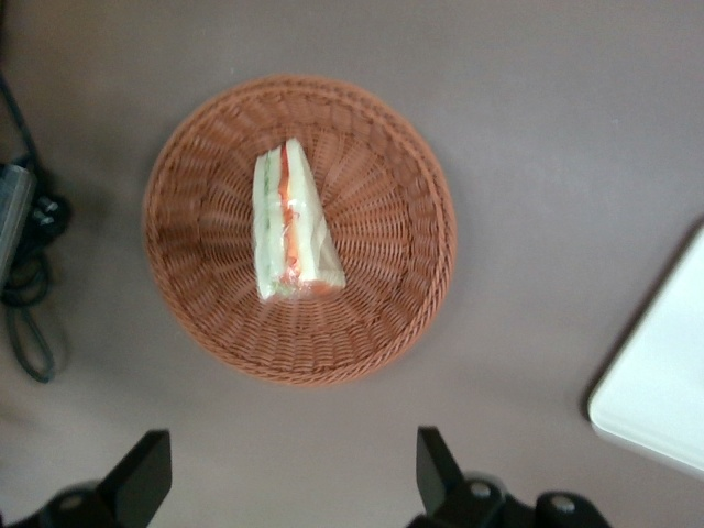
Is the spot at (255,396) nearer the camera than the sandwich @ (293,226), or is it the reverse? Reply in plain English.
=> The sandwich @ (293,226).
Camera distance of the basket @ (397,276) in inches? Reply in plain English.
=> The basket @ (397,276) sits about 17.1 inches away.
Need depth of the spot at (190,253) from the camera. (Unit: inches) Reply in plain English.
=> 16.6 inches.
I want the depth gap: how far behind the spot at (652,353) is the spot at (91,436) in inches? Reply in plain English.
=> Around 2.9 inches deeper.
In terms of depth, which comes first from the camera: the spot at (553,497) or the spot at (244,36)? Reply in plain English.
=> Pretty sure it's the spot at (553,497).
